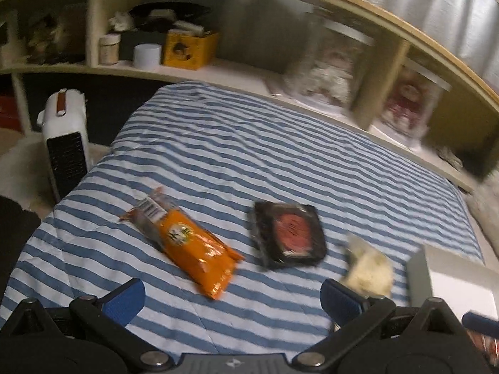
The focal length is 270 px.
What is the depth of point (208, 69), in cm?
60.3
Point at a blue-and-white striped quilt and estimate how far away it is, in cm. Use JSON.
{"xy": [220, 149], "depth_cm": 37.7}
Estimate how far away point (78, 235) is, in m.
0.24
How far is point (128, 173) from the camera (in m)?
0.31
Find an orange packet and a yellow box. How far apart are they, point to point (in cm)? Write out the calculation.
Orange packet: pixel (192, 247), depth ≈ 24.4 cm
Yellow box: pixel (184, 52), depth ≈ 54.3 cm
Difference across the image ≈ 43.7 cm
Depth difference = 54.3 - 24.4 = 29.9 cm
Straight-line distance = √(difference across the image² + depth difference²) = √(43.7² + 29.9²) = 52.9 cm
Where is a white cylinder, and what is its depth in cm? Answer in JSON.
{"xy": [147, 53], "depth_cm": 52.0}
